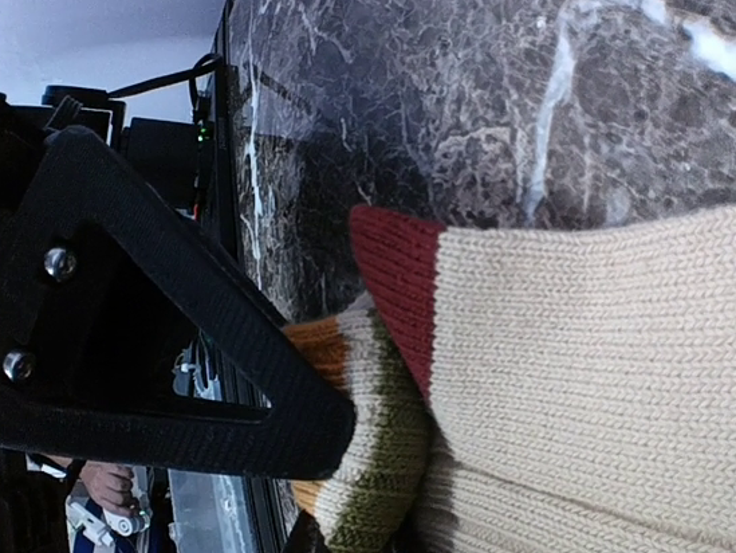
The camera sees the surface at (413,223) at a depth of 8.1 centimetres.
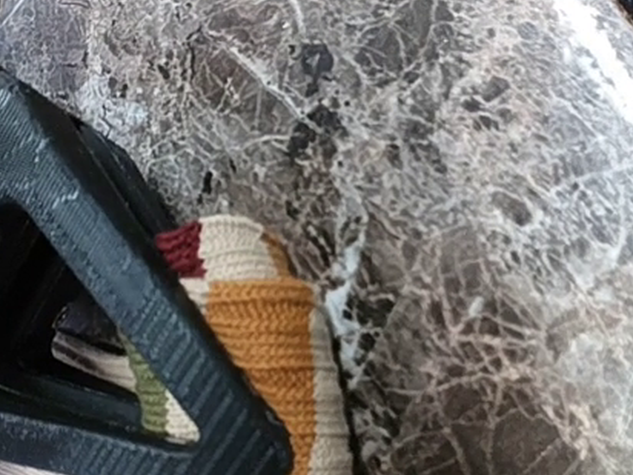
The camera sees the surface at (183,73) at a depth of 13.2 centimetres.
